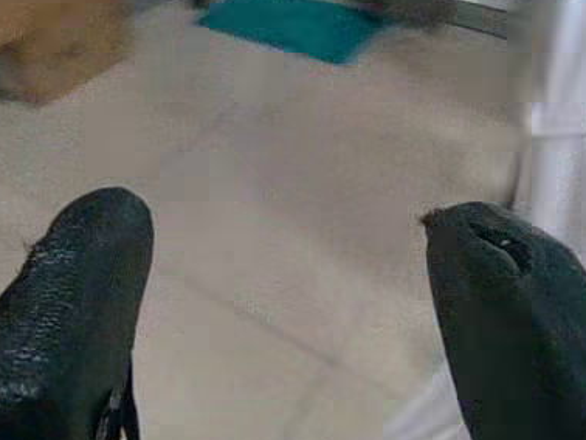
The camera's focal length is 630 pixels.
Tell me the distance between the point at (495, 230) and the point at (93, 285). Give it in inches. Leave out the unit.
2.0
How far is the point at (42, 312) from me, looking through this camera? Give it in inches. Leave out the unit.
2.5
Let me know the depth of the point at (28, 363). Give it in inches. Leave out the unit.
2.3
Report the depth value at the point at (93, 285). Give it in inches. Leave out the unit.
2.7
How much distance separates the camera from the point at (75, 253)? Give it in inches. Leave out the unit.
2.9
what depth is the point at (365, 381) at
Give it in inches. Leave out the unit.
39.6
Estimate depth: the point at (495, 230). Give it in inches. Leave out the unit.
3.4
